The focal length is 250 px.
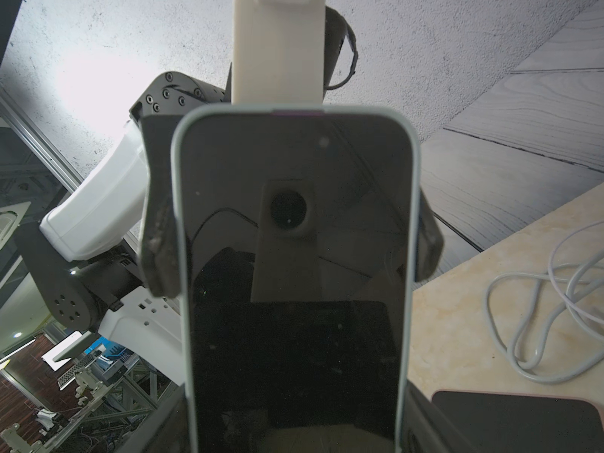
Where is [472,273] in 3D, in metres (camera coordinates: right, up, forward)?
(0.290, -0.076, 0.436)

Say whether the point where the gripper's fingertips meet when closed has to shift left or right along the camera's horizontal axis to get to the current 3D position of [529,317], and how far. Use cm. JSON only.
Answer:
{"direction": "right", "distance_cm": 28.2}

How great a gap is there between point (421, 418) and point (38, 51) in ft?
3.115

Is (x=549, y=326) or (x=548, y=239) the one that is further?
(x=548, y=239)

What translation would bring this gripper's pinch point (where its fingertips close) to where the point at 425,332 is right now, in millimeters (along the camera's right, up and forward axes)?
(198, -103, 310)

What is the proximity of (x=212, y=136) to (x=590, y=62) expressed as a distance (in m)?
0.705

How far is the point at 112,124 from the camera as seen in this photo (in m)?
0.651

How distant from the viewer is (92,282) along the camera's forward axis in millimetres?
287

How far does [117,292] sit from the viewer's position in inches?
11.94

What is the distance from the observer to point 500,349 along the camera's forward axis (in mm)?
304

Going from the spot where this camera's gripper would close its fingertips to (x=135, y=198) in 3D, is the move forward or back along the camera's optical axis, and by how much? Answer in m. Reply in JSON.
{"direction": "forward", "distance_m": 0.168}

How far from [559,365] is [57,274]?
1.798 feet

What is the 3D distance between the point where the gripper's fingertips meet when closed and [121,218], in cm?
27.0

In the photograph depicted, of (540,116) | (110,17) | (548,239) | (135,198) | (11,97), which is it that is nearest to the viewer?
(135,198)

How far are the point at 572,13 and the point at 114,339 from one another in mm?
1030

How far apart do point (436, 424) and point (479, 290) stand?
1.347ft

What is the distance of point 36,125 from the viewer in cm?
66.3

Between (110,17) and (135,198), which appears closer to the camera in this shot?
(135,198)

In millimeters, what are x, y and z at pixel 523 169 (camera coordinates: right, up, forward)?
(409, 98, 482)

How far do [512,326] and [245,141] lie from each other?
404mm

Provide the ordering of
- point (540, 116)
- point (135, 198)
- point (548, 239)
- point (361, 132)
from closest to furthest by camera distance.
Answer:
point (361, 132) < point (135, 198) < point (548, 239) < point (540, 116)

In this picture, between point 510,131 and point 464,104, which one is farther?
point 464,104

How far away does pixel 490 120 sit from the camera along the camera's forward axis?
0.510m

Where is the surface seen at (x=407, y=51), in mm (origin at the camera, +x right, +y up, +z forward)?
(250, 384, 625)

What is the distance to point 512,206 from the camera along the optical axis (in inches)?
19.58

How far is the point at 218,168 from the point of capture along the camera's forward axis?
0.224 ft

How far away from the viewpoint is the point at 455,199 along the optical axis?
0.526 meters
